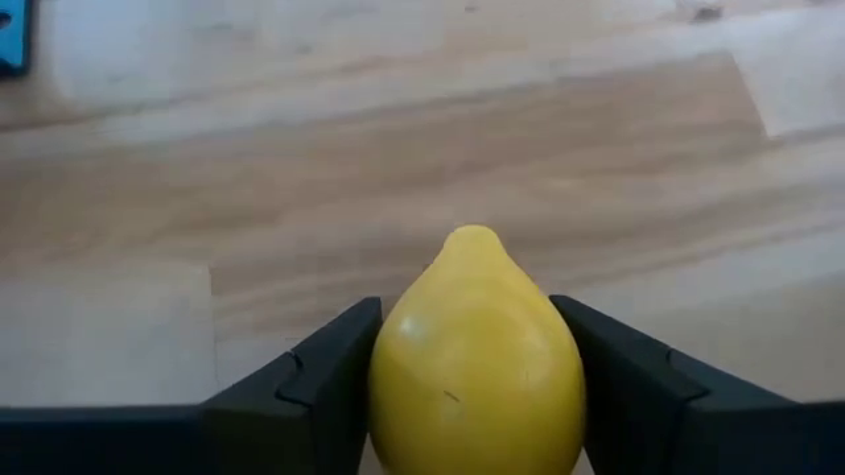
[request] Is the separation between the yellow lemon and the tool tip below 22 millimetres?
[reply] no
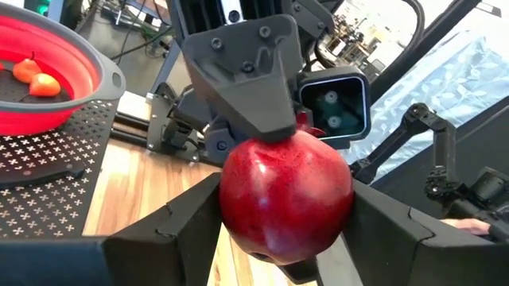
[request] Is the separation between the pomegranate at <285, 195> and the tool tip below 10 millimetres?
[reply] no
